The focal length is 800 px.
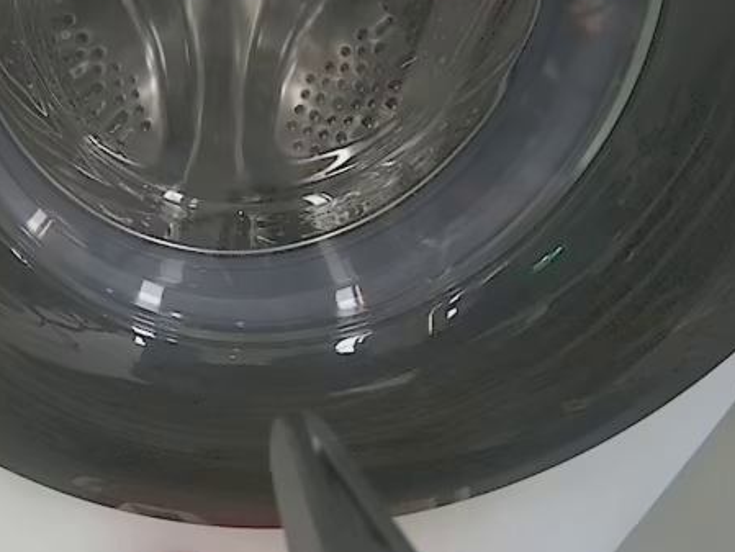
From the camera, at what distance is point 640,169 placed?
1.397 ft

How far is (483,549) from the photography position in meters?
0.521

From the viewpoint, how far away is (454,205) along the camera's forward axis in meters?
0.439

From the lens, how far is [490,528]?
0.514 metres

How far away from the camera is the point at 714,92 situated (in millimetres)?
408

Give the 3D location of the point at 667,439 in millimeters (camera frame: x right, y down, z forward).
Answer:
(157, 90, 487)

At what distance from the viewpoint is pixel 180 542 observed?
482 millimetres

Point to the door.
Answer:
[311,67]

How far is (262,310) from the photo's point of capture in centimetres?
43.9

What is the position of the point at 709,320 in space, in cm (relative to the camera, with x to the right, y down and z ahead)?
(14.9, 2.2, 41.8)

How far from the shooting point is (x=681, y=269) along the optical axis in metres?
0.426

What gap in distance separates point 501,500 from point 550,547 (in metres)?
0.050
